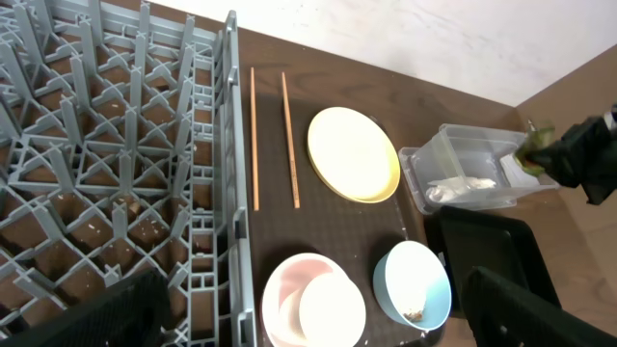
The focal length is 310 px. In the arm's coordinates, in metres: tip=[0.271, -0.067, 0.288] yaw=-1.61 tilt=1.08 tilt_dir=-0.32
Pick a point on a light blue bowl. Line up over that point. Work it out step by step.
Light blue bowl: pixel (412, 261)
Spot straight below the gripper: (179, 338)
Gap right in the picture ~ 0.313 m
Gap up in the picture ~ 0.116 m
Picture right, in the arm's axes = (cos(yaw), sin(yaw)) = (cos(-1.61), sin(-1.61)) = (-0.039, -0.999)
Picture up, in the arm's axes = (-sin(yaw), cos(yaw)) = (0.999, -0.039)
Move = gap right * picture right + gap up * picture up = 0.313 * (-0.039, -0.999) + 0.116 * (0.999, -0.039) = (0.104, -0.317) m
New position = tip + move = (0.271, -0.067) + (0.104, -0.317) = (0.375, -0.384) m
Length of the move = sqrt(0.104**2 + (-0.317)**2) = 0.334 m
Lined up before moving (within 0.02 m)? 0.334 >= 0.02, so no
